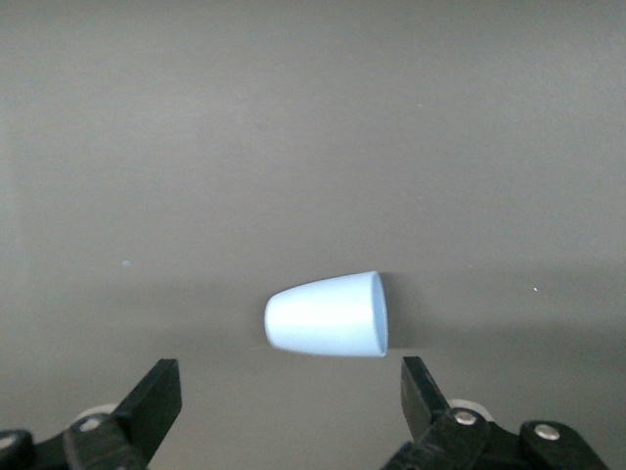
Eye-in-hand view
Tell me if the spot at (303, 410) is nearer to the camera than 970 millimeters.
Answer: yep
Can you see whether the spot at (515, 234) or the spot at (185, 246) is farther from the camera? Reply in plain English.
Answer: The spot at (185, 246) is the more distant one.
How far away from the viewer does the spot at (418, 233) sit? In millimetres, please. Reply in plain English.
Answer: Approximately 376 millimeters.
depth of the spot at (304, 56)
In millimetres, please. Reply in plain English.
Answer: That's 373 millimeters.
what is distance of the spot at (160, 453) to the camera
In millimetres, please. Reply in plain English.
Answer: That's 471 millimeters.
how far is the spot at (303, 410) from the spot at (160, 453) in real life
In millimetres, please. Reply in plain English.
Answer: Straight line: 201 millimeters.
the depth at the spot at (501, 168)? In millimetres, please. Reply in plain English.
Answer: The camera is 354 millimeters from the spot at (501, 168).
